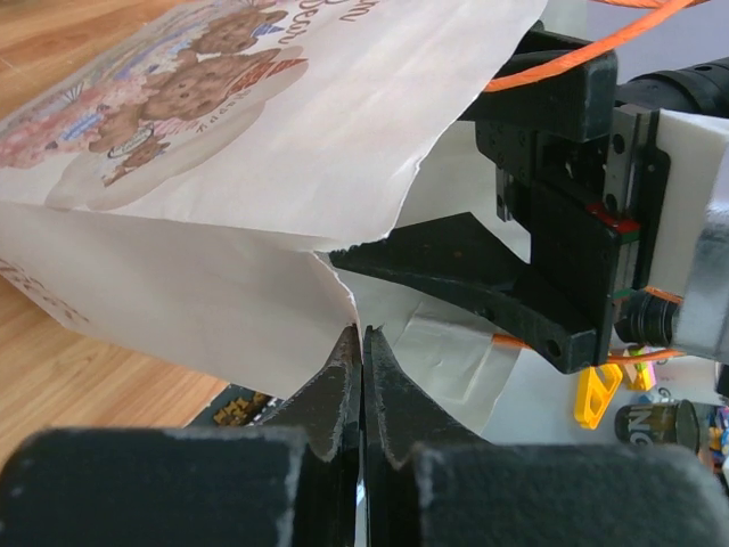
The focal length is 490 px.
> Report the distance the paper bag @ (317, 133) lies ahead of the fingertips along the gripper's heading. Round it. Use a full sentence.
In the gripper's forward direction, the gap from the tips to the paper bag measures 3cm.
> Is the closest approach of the TCP's axis to the paper bag within 3cm? (Y/N)
N
